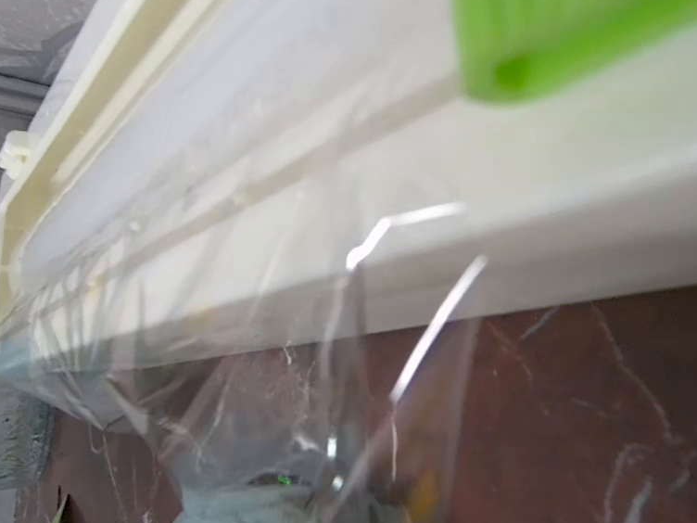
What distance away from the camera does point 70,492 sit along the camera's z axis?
45.3 cm

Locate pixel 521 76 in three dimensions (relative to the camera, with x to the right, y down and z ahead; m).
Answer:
(0.012, -0.012, 0.044)

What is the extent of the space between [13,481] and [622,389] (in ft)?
1.74

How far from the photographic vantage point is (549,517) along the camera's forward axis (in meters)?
0.13

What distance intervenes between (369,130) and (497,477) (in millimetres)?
106

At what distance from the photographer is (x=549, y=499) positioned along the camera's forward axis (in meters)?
0.13

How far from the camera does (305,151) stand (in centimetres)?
6.9

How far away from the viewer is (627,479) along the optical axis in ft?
0.39

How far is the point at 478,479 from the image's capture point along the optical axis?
5.85 inches

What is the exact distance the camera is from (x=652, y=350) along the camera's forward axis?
11.7 centimetres

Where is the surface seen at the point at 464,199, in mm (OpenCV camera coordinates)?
(10, -5, 53)

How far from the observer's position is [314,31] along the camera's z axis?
3.22 inches

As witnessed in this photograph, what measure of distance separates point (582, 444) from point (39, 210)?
0.23m

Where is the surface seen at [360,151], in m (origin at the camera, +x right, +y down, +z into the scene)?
(0.001, -0.010, 0.061)

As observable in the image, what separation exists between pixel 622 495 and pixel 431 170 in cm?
9.3

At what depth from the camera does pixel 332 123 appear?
0.07 meters

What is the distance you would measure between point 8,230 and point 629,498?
27.1 centimetres
